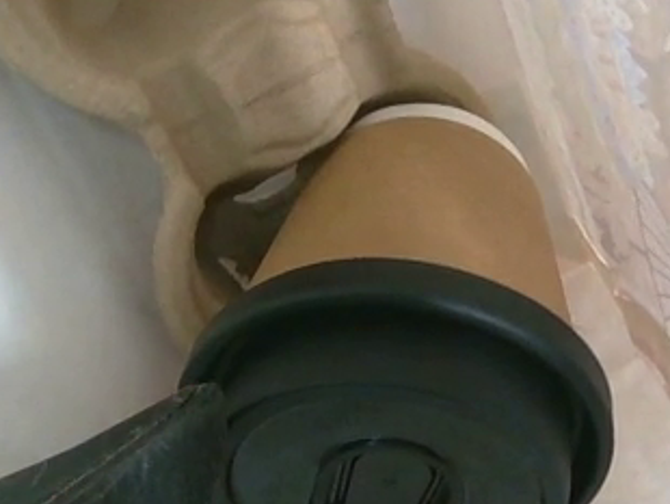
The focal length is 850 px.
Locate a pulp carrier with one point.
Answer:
(202, 20)

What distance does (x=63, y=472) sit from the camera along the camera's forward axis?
0.105 m

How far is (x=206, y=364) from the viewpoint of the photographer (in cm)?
16.0

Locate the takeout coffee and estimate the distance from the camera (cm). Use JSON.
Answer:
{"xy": [396, 412], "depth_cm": 14.2}

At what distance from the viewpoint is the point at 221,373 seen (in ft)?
0.526

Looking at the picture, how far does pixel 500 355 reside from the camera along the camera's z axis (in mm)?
147

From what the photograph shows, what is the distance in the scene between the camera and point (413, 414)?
0.141 metres
